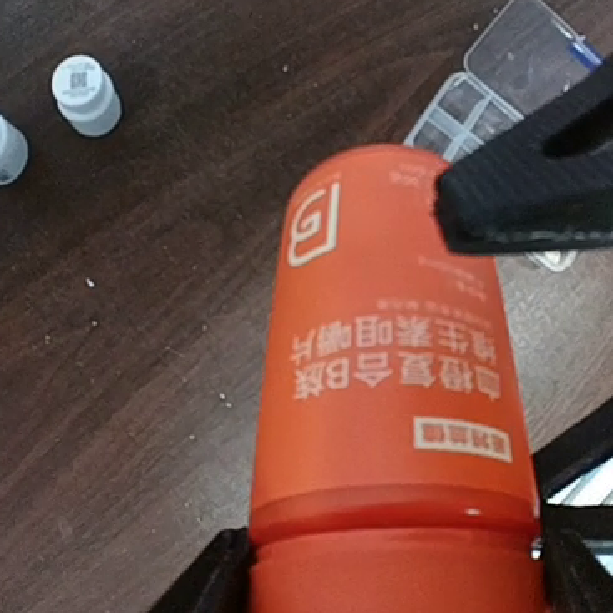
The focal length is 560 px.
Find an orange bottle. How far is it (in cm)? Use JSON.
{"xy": [396, 513], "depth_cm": 7.3}
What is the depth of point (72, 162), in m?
0.266
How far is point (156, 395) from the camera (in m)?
0.278
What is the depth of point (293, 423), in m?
0.086
